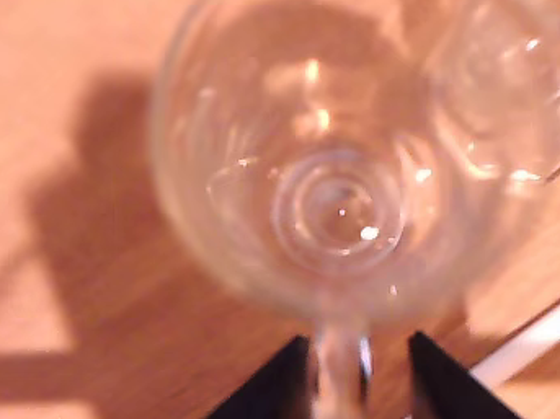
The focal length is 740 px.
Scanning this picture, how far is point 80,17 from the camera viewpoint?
23.7 centimetres

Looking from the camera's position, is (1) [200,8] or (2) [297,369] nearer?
(2) [297,369]

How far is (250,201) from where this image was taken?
8.54 inches

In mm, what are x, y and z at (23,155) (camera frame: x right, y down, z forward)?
(-77, -16, 231)

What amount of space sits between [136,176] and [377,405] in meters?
0.099

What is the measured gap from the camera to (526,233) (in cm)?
21.9

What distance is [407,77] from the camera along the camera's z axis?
0.217 meters

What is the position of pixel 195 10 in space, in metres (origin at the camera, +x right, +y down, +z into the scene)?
(-0.027, -0.063, 0.235)

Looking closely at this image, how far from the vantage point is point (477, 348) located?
0.215 meters

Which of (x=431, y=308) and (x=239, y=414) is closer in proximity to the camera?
(x=239, y=414)

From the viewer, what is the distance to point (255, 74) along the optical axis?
22.6 centimetres

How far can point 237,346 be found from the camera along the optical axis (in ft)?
0.717

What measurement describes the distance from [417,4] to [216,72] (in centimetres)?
6.6

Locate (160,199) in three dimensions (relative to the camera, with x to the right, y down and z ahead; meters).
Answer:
(-0.036, -0.003, 0.227)

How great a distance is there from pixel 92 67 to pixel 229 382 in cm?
10.5

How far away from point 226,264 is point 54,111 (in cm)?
7.1

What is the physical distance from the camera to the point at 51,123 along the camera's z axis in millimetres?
232

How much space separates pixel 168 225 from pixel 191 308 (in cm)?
2.6

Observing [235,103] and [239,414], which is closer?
[239,414]

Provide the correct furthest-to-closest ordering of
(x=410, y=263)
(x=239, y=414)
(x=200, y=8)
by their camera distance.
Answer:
1. (x=200, y=8)
2. (x=410, y=263)
3. (x=239, y=414)

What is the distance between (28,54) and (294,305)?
0.113 meters

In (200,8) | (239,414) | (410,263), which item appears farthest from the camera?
(200,8)

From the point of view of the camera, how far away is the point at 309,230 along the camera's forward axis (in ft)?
0.697
